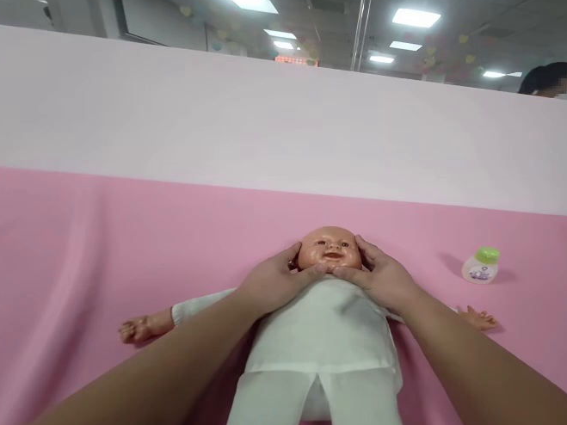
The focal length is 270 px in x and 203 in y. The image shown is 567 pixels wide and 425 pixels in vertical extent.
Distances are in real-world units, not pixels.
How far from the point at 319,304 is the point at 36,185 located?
1017 mm

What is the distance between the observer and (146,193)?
3.068 ft

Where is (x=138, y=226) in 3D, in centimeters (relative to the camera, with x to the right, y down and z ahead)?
(-29.8, 3.5, 71.9)

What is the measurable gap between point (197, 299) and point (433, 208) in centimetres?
61.9

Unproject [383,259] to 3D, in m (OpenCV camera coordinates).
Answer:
(0.153, 0.096, 0.403)

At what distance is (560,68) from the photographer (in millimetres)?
1066

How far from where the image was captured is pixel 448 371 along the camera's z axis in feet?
0.93

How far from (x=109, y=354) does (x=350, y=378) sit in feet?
0.94

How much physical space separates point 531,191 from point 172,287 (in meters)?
1.03

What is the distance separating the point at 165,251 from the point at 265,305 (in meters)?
0.32

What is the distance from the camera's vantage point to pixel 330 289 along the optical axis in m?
0.39

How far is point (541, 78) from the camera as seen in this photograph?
1134 mm

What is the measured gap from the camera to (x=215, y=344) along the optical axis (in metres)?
0.33

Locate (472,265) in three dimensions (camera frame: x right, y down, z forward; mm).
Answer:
(353, 137, 457)

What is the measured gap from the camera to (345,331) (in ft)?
1.06

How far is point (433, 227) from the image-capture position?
0.64 metres

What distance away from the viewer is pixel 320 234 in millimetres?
477
